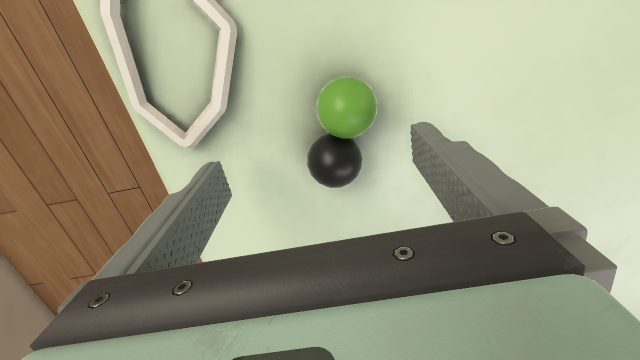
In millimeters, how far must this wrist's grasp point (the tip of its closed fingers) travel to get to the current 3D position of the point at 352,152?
22

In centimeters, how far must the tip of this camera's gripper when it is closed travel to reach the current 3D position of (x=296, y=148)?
3.5

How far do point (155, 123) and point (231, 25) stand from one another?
7.9 cm

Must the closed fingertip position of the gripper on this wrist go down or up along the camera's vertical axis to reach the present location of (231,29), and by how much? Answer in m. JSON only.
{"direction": "up", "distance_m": 0.073}

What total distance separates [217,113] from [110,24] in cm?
7.1

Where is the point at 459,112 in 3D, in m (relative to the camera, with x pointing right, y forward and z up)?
(0.090, 0.202, 0.043)

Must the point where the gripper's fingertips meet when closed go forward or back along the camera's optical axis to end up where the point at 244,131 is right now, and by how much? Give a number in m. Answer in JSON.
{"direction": "forward", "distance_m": 0.026}

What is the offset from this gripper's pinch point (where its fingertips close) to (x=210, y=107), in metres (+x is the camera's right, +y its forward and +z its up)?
(-0.065, 0.006, 0.033)

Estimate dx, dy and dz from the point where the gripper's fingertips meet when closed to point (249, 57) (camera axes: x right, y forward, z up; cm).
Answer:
(-4.1, 0.4, 6.3)

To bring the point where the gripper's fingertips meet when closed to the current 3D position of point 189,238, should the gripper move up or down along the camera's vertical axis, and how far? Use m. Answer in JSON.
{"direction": "down", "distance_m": 0.036}

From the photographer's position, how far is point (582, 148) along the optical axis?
0.211 meters

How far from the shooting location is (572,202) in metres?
0.230

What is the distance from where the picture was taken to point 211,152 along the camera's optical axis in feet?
0.717

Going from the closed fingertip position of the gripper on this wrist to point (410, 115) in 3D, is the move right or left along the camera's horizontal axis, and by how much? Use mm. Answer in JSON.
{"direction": "right", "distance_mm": 60}

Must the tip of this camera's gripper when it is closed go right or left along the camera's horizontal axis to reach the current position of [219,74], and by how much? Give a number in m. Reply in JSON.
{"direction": "left", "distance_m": 0.057}

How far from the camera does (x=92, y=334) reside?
0.065 meters

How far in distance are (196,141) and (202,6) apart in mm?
79

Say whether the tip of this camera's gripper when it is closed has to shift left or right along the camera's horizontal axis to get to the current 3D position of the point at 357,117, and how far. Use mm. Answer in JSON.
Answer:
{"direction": "right", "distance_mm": 22}

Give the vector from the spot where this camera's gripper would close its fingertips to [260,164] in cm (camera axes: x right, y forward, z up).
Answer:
(-4.0, 3.7, 0.0)

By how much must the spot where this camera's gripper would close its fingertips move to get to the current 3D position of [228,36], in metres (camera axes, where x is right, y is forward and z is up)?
(-0.049, -0.010, 0.069)
